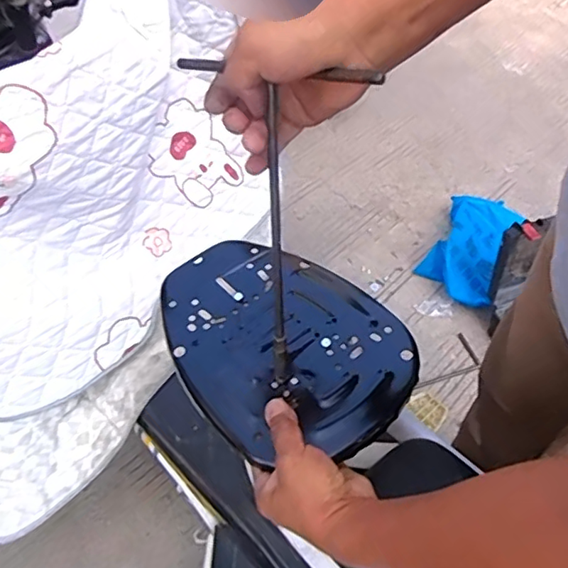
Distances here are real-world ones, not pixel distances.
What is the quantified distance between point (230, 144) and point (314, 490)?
28.27 inches

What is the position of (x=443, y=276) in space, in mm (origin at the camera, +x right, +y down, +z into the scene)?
(427, -20, 1487)

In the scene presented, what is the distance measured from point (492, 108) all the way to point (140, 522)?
1.73 metres

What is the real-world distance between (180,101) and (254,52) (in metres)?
0.59

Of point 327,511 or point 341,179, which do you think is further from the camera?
point 341,179

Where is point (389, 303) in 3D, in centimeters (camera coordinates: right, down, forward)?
(28.0, 5.2, 147.3)

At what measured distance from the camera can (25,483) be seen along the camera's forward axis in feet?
2.89

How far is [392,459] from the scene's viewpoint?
586 mm

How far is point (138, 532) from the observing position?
3.611 ft

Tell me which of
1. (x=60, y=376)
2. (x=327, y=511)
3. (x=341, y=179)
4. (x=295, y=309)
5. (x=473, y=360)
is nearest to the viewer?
(x=327, y=511)

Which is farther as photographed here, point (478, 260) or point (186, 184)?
point (478, 260)

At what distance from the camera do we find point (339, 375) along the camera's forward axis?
22.02 inches

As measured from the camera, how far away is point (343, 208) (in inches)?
65.85

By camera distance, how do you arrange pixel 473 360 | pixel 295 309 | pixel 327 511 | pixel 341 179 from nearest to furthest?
pixel 327 511 → pixel 295 309 → pixel 473 360 → pixel 341 179

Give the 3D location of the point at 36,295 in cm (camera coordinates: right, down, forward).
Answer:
(-35.6, 1.6, 79.9)

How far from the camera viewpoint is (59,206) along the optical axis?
799 mm

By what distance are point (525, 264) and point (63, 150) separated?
105.7 cm

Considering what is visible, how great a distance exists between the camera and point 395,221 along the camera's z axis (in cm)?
166.7

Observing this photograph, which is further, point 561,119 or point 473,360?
point 561,119

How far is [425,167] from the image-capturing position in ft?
5.98

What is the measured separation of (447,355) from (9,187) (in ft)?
3.44

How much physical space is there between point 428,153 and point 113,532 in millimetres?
1444

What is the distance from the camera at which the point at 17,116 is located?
2.252ft
